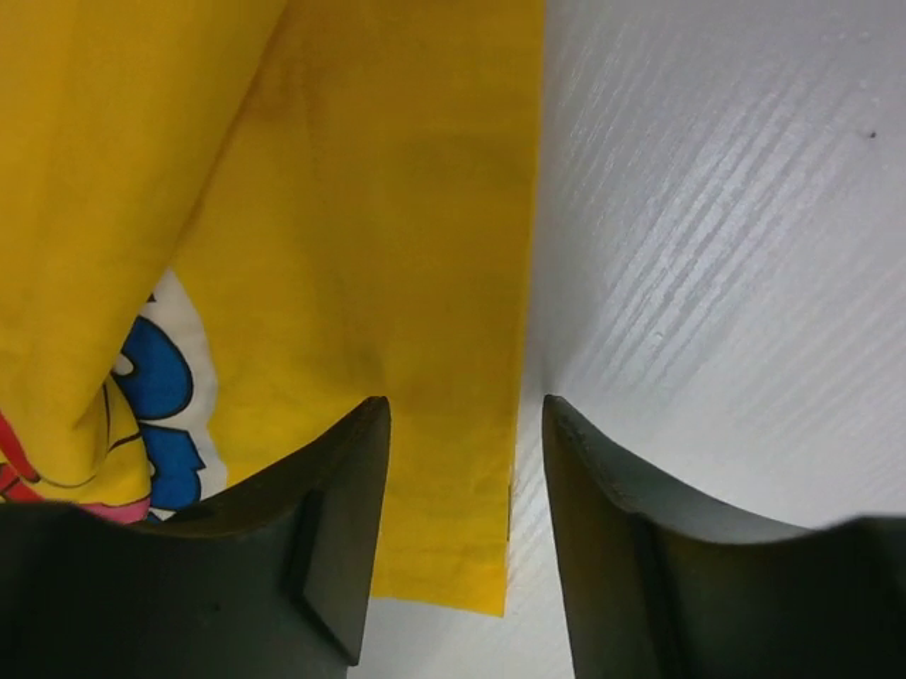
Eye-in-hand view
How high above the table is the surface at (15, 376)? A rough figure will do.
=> Approx. 29 millimeters.
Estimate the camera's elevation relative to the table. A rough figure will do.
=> Approx. 115 millimeters.
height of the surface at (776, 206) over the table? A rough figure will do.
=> Approx. 0 millimeters.
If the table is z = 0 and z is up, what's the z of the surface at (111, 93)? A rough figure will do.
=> Approx. 25 millimeters.
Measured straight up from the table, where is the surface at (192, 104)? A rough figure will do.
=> Approx. 21 millimeters.
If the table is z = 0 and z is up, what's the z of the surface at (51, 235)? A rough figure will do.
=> Approx. 28 millimeters.
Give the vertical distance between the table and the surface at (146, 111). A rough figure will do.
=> Approx. 25 millimeters.
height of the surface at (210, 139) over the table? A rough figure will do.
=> Approx. 17 millimeters.
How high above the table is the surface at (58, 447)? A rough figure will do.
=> Approx. 36 millimeters.
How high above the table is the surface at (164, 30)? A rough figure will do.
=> Approx. 24 millimeters.
